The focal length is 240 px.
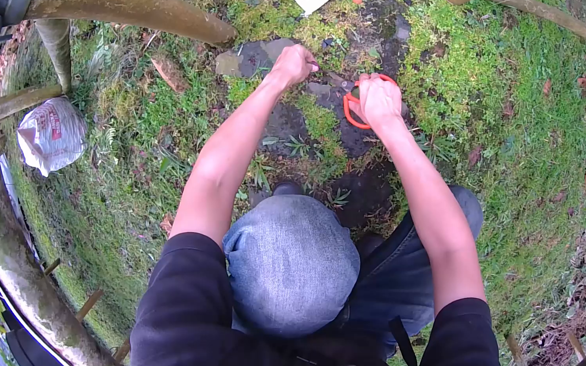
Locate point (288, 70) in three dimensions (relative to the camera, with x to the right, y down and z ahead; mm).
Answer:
(-11, -217, 429)

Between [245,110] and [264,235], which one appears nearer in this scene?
[264,235]

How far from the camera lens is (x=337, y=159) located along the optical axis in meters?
0.579

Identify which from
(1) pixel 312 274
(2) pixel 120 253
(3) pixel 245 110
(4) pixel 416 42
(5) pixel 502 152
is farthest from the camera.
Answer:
(2) pixel 120 253

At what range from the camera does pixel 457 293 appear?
23.0 cm

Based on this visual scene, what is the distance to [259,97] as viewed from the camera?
1.267 feet

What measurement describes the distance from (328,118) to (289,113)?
9.4cm

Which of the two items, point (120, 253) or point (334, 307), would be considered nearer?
point (334, 307)

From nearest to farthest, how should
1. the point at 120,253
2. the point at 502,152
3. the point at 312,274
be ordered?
the point at 312,274
the point at 502,152
the point at 120,253

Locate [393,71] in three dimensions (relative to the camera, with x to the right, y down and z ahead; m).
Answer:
(0.225, -0.257, 0.478)

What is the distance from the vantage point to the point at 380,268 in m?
0.405

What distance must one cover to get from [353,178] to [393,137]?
0.232 meters

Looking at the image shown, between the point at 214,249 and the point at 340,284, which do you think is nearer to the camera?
the point at 340,284

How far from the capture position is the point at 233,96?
22.64 inches

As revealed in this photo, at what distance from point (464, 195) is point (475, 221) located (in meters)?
0.050

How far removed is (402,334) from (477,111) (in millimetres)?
560

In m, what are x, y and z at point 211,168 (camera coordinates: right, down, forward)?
(-0.112, -0.020, 0.320)

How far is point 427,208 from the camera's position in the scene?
31.5 cm

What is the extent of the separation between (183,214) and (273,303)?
17.3 centimetres

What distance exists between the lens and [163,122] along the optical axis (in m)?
0.683

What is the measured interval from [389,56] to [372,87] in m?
0.151

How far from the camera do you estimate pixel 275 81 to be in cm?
40.9

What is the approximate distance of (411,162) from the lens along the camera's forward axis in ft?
1.137
